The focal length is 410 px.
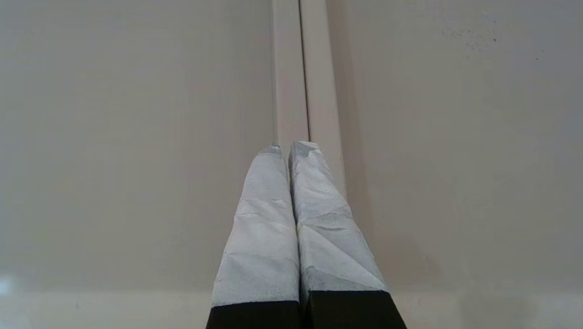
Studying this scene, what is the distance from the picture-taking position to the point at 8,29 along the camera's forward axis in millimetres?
190

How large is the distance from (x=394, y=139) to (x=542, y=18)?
4.11 inches

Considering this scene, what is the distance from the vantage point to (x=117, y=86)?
0.595 ft

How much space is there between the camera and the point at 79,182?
0.161 metres

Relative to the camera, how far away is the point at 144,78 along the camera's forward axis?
184mm

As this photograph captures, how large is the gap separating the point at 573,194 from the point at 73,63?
222mm

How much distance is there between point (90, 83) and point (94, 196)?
5.6 cm

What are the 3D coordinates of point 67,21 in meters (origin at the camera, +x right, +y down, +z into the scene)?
(-0.110, -0.070, 0.194)

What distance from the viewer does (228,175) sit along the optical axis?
0.168 m

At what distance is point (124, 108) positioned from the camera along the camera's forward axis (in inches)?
6.97

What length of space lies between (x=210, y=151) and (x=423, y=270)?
96 mm

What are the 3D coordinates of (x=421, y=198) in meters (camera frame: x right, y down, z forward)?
(0.051, 0.014, 0.169)

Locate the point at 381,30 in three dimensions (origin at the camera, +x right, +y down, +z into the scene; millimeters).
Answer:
(42, -63, 205)

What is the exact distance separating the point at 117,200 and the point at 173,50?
7.7cm

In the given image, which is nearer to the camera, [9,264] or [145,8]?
[9,264]

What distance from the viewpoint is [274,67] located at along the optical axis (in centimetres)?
18.3

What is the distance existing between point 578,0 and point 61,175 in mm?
258

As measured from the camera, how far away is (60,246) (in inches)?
5.88

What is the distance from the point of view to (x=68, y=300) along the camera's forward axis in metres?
0.141
